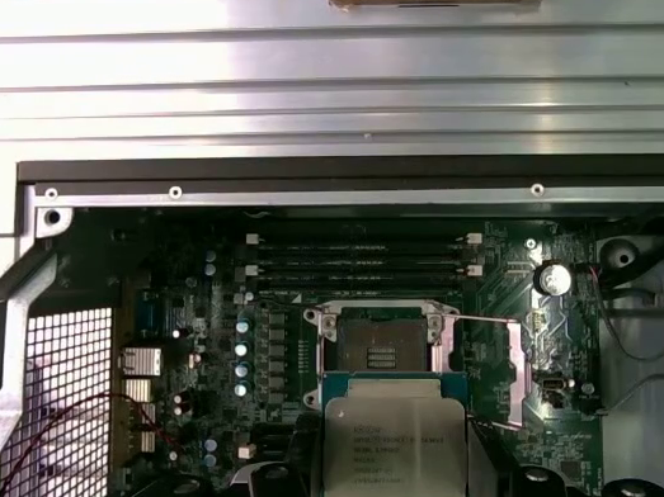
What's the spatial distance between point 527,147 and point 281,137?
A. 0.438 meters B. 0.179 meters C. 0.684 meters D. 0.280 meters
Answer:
B
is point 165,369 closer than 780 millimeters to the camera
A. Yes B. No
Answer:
A
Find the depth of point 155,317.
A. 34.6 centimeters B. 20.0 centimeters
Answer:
A
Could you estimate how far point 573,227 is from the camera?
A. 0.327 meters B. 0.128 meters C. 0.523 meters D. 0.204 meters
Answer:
A
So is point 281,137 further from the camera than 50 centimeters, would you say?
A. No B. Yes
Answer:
A
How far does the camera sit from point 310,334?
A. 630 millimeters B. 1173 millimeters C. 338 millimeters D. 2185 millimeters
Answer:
C
